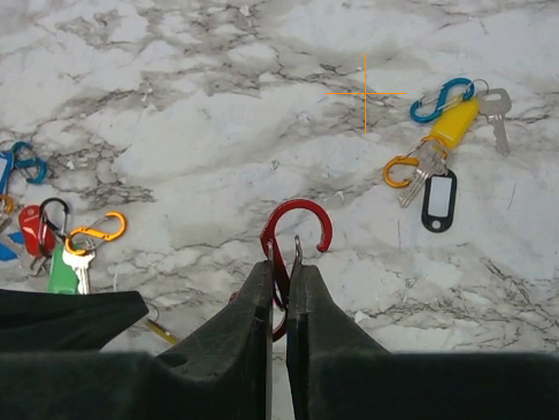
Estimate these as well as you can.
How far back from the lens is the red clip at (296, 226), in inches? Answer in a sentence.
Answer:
The distance between the lens and the red clip at (296, 226) is 13.5 in.
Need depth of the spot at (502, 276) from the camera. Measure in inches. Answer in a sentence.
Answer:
The spot at (502, 276) appears at a camera distance of 11.8 in.
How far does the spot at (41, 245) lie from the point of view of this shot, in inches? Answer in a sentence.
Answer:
The image puts the spot at (41, 245) at a depth of 15.0 in.
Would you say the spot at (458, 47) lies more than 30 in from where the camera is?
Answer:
No
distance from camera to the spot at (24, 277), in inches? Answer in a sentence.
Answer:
Seen from the camera, the spot at (24, 277) lies at a depth of 15.3 in.
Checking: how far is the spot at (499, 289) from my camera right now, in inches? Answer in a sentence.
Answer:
From where the picture was taken, the spot at (499, 289) is about 11.7 in away.
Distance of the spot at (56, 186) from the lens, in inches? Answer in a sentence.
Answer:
Seen from the camera, the spot at (56, 186) lies at a depth of 15.9 in.
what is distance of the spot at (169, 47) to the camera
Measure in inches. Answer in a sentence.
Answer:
The spot at (169, 47) appears at a camera distance of 16.3 in.
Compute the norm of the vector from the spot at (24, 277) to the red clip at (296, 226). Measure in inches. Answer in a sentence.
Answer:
The distance of the spot at (24, 277) from the red clip at (296, 226) is about 9.2 in.
